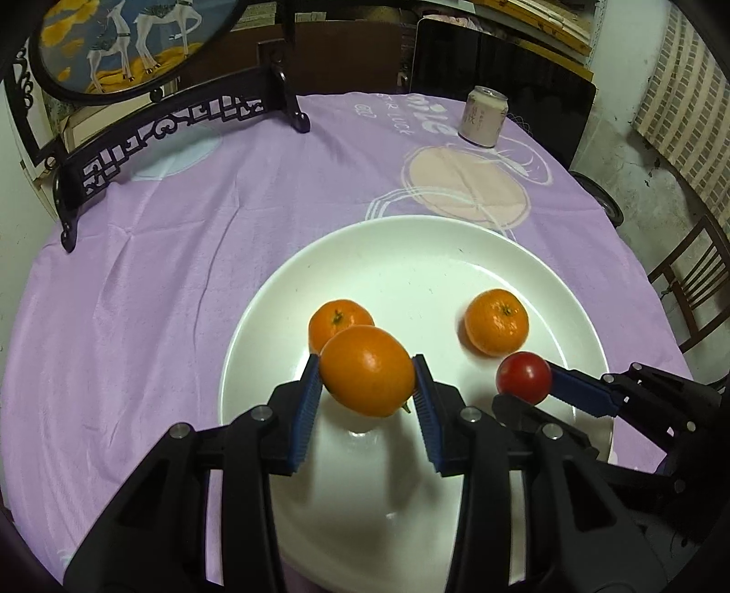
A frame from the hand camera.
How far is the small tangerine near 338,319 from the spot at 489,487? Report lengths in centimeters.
11.4 cm
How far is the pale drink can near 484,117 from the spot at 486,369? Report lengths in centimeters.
35.5 cm
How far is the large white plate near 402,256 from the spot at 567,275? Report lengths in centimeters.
18.1 cm
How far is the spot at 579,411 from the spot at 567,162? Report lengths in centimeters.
153.9 cm
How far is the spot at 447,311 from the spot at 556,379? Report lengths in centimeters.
9.1 cm
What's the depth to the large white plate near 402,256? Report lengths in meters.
0.202 m
